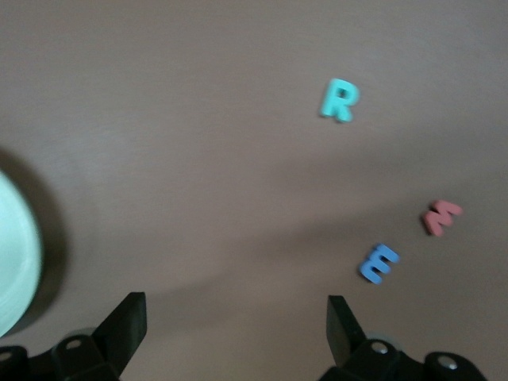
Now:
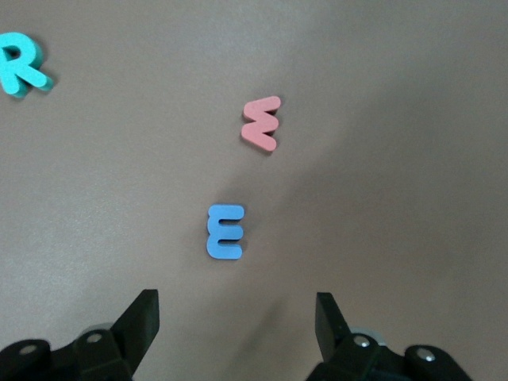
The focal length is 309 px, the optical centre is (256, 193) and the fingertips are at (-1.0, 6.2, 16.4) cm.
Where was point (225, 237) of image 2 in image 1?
[377, 266]
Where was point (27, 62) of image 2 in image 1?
[345, 102]
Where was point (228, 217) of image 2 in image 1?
[387, 257]
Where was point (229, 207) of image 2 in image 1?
[391, 252]
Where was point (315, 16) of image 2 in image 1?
out of view
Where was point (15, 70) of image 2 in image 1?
[336, 104]
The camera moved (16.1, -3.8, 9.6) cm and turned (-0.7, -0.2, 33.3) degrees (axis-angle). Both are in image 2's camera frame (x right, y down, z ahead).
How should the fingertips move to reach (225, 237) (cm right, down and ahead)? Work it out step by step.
In image 1: (377, 266)
Lens distortion: small
Corrected for the turn = (377, 266) rotated by (0.7, 0.2, -33.3) degrees = (397, 184)
Parallax in x = 397 - 225 = 172 px
Pixels from centre = 397 - 256 = 141 px
Depth = (focal length * move right - pixels from centre * move ahead) / parallax = (309 * 16.1 - 141 * 9.6) / 172 = (4974.9 - 1353.6) / 172 = 3621.3 / 172 = 21.1 cm
Right of the camera = (x - centre x) * depth / focal length = (225 - 256) * 21.1 / 309 = -2.1 cm
Down from the camera = (y - centre y) * depth / focal length = (237 - 193) * 21.1 / 309 = 3.0 cm
From the fingertips = (right, down, depth) - fingertips = (-2.1, 3.0, 21.1) - (-1.0, 6.2, 16.4) = (-1.1, -3.2, 4.7) cm
Between the fingers? no
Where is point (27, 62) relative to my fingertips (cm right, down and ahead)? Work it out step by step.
In image 1: (345, 102)
Lens distortion: small
Corrected for the turn = (345, 102) rotated by (0.7, 0.2, -33.3) degrees = (281, 64)
Parallax in x = 281 - 27 = 254 px
Pixels from centre = 281 - 256 = 25 px
Depth = (focal length * move right - pixels from centre * move ahead) / parallax = (309 * 16.1 - 25 * 9.6) / 254 = (4974.9 - 240) / 254 = 4734.9 / 254 = 18.6 cm
Right of the camera ≈ -14.0 cm
Down from the camera ≈ -8.0 cm
From the fingertips = (right, down, depth) - fingertips = (-14.0, -8.0, 18.6) - (-1.0, 6.2, 16.4) = (-13.0, -14.2, 2.2) cm
Between the fingers? no
